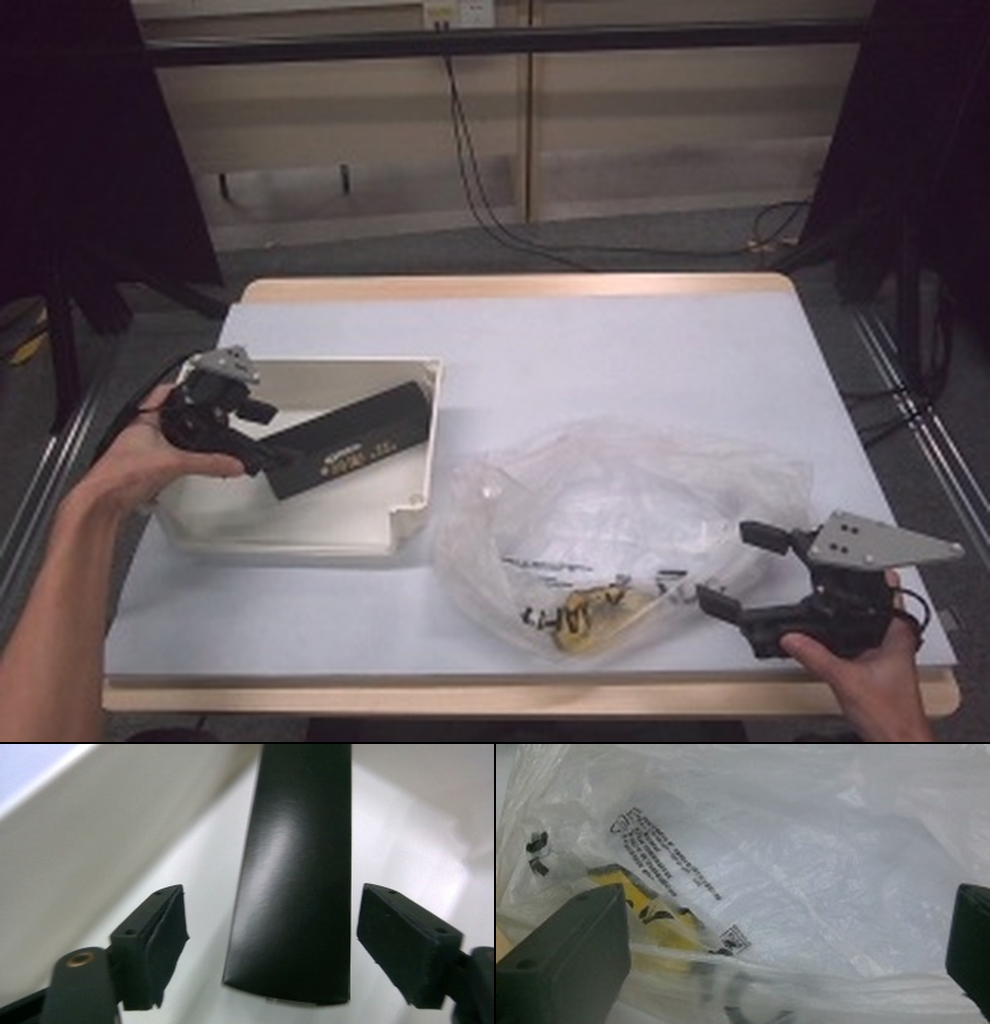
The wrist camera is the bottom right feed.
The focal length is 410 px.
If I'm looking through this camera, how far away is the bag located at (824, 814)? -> 11.1 in
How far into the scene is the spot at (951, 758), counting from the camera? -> 12.5 in
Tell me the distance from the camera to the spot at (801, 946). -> 8.0 in
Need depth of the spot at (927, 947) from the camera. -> 7.7 in
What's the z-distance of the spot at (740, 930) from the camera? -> 8.5 in
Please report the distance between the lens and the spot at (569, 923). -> 3.2 in
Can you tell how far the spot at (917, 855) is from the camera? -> 9.6 in
